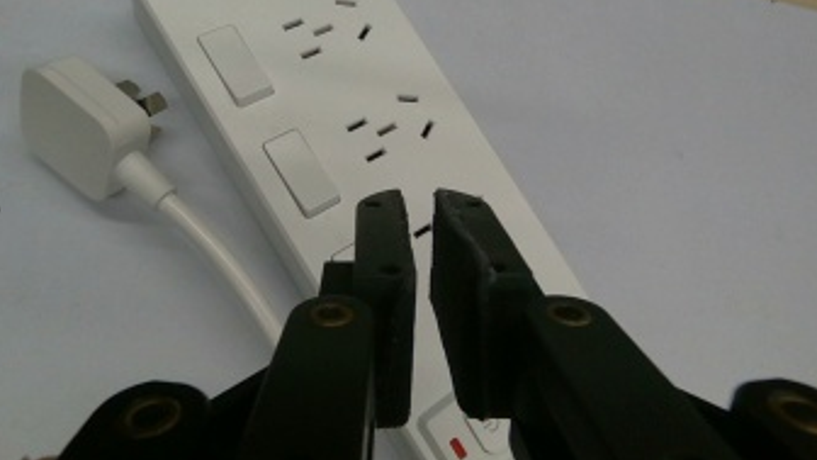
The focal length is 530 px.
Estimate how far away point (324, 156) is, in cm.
18.2
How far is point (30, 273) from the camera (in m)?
0.17
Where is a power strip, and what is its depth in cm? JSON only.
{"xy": [334, 115], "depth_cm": 18.7}
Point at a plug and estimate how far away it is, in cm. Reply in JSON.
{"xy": [91, 130], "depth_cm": 15.4}
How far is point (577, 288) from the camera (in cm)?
19.3
